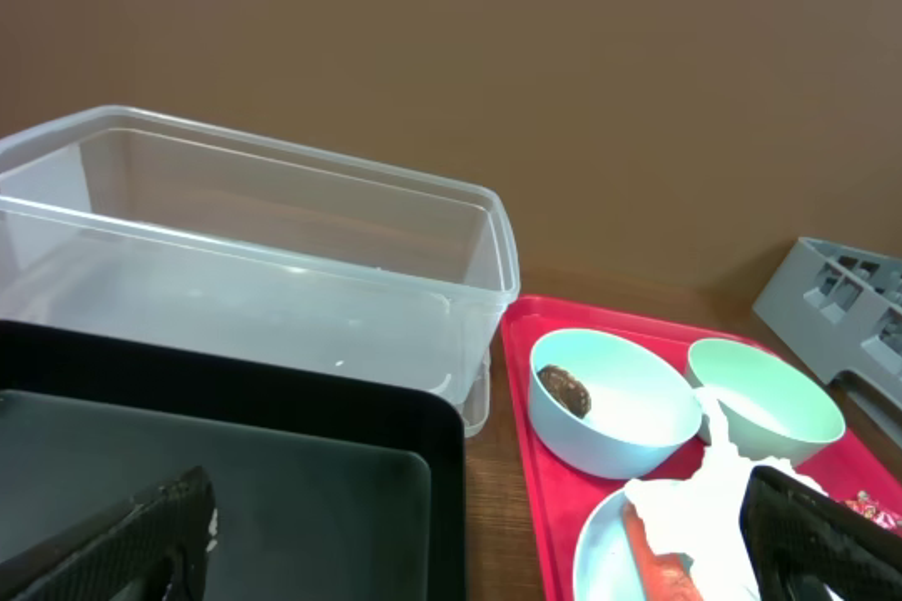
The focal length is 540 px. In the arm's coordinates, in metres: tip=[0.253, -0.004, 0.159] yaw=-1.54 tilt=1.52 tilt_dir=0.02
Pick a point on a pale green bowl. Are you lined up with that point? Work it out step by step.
Pale green bowl: pixel (792, 408)
Where the gripper would land, going straight down: below the picture
Offset right in the picture ≈ 0.301 m
Offset up in the picture ≈ 0.279 m
Picture right, in the arm's axes = (cos(yaw), sin(yaw)) = (cos(-1.54), sin(-1.54)) = (0.031, -1.000)
Picture up, in the arm's axes = (-sin(yaw), cos(yaw)) = (1.000, 0.031)
Move = offset right × picture right + offset up × picture up = 0.301 × (0.031, -1.000) + 0.279 × (1.000, 0.031) = (0.288, -0.292) m
Target = tip + move = (0.253, -0.004) + (0.288, -0.292) = (0.541, -0.296) m
Length of the move = √(0.288² + (-0.292)²) = 0.410 m
Lined up (within 0.02 m)? 0.410 ≥ 0.02, so no
